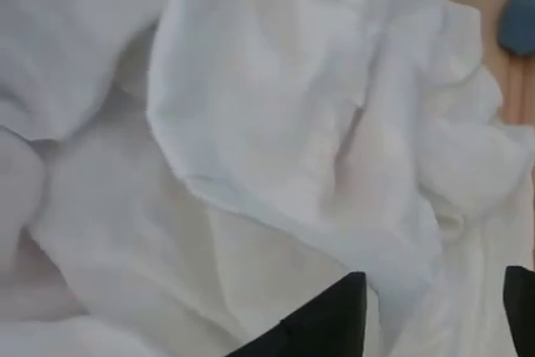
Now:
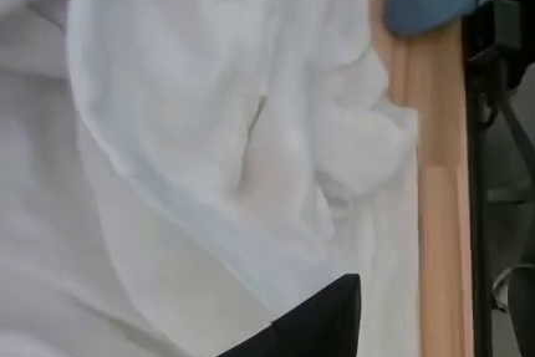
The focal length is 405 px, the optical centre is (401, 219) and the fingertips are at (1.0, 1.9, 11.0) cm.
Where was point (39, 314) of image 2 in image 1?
[146, 311]
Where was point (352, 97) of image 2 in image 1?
[463, 112]
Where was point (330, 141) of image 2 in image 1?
[439, 153]
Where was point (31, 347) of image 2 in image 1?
[135, 345]
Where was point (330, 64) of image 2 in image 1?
[441, 78]
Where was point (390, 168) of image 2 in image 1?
[504, 186]
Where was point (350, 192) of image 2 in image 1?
[460, 211]
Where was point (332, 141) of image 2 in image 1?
[442, 153]
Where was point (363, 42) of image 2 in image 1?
[476, 59]
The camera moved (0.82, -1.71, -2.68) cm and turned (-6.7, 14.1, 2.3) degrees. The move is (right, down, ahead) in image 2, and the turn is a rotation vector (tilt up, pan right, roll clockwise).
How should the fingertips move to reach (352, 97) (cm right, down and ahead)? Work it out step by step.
In image 1: (463, 112)
Lens distortion: small
Without the rotation = (463, 112) rotated by (6.7, -14.1, -2.3) degrees = (358, 60)
Parallax in y = 60 − 97 = -37 px
Pixels from centre = 60 − 219 = -159 px
Depth = (focal length × move down − pixels from centre × move ahead) ÷ parallax = (405 × (-1.71) − (-159) × (-2.68)) ÷ (-37) = (-692.55 − 426.12) ÷ (-37) = -1118.67 ÷ (-37) = 30.2 cm
Right of the camera = (x − centre x) × depth ÷ focal length = (352 − 401) × 30.2 ÷ 405 = -3.7 cm
Down from the camera = (y − centre y) × depth ÷ focal length = (97 − 219) × 30.2 ÷ 405 = -9.1 cm
From the fingertips = (right, down, depth) − fingertips = (-3.7, -9.1, 30.2) − (1.0, 1.9, 11.0) = (-4.7, -11.0, 19.2) cm
Is that point where the fingertips would close? no
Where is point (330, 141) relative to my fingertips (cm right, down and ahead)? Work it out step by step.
In image 1: (439, 153)
Lens distortion: small
Without the rotation = (439, 153) rotated by (6.7, -14.1, -2.3) degrees = (335, 103)
Parallax in y = 103 − 141 = -38 px
Pixels from centre = 103 − 219 = -116 px
Depth = (focal length × move down − pixels from centre × move ahead) ÷ parallax = (405 × (-1.71) − (-116) × (-2.68)) ÷ (-38) = (-692.55 − 310.88) ÷ (-38) = -1003.43 ÷ (-38) = 26.4 cm
Right of the camera = (x − centre x) × depth ÷ focal length = (330 − 401) × 26.4 ÷ 405 = -4.6 cm
Down from the camera = (y − centre y) × depth ÷ focal length = (141 − 219) × 26.4 ÷ 405 = -5.1 cm
From the fingertips = (right, down, depth) − fingertips = (-4.6, -5.1, 26.4) − (1.0, 1.9, 11.0) = (-5.6, -7.0, 15.4) cm
Is that point where the fingertips would close? no
